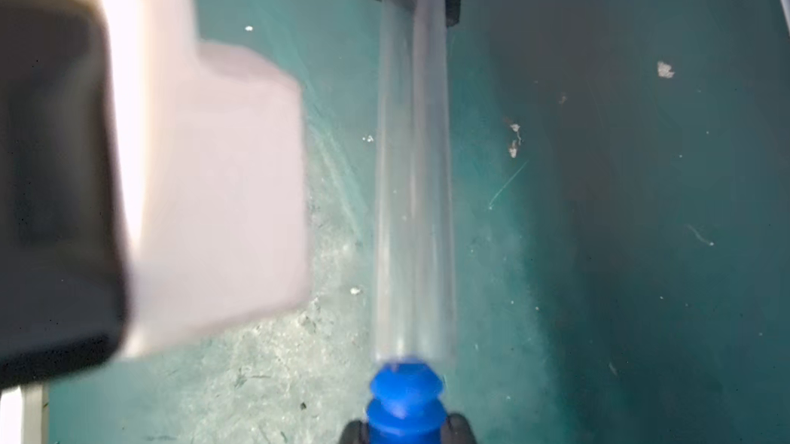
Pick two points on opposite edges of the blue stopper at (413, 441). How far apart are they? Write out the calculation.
Physical span ≈ 1.2 cm
Opposite edges: (370, 441), (440, 441)
Apparent span = 440 - 370 = 70 px
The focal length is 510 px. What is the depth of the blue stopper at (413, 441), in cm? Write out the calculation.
Depth = focal length · physical span / apparent span = 510 · 1.2 / 70 = 8.7 cm
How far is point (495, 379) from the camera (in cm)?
17.9
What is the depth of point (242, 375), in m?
0.194
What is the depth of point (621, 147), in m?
0.190
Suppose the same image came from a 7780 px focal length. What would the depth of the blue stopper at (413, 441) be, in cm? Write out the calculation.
Depth = focal length · physical span / apparent span = 7780 · 1.2 / 70 = 133.4 cm
